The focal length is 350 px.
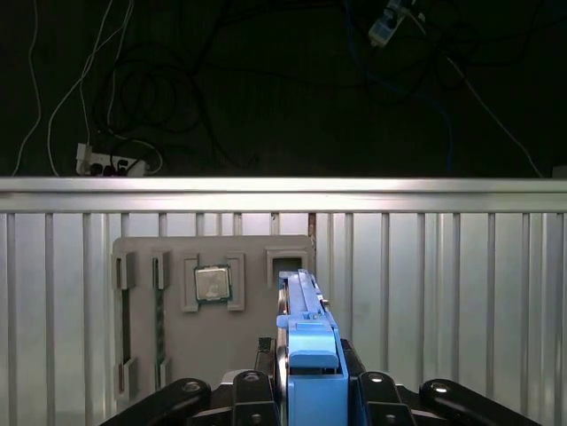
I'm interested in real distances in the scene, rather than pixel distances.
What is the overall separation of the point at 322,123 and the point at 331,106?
0.068 meters

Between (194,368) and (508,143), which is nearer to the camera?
(194,368)

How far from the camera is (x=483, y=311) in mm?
387

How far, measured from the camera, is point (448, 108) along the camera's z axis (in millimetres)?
1238

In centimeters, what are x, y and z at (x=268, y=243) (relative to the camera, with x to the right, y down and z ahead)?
(-1.5, 2.7, 36.9)

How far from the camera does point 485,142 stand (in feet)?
4.087

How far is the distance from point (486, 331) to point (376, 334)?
0.126m

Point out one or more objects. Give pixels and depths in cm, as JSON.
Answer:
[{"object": "square silvery processor chip", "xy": [211, 283], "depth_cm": 35.5}, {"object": "small U-shaped bracket", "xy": [289, 261], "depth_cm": 35.6}, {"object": "grey fixture plate", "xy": [231, 356], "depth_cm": 36.9}, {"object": "ribbed aluminium table", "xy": [443, 293], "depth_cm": 38.5}, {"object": "disk", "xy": [306, 324], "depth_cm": 13.6}]

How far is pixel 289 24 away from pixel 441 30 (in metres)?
0.541

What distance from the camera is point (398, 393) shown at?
10.3 centimetres

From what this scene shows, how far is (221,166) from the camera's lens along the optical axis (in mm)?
1206

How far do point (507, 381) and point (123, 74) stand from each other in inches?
52.12

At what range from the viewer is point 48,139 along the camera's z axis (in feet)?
3.908

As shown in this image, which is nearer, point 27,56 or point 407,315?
point 407,315

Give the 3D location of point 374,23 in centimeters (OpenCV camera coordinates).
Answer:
(31.5, -67.3, 120.6)

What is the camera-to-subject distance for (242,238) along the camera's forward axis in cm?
36.8

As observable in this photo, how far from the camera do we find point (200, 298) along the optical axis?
0.356 metres
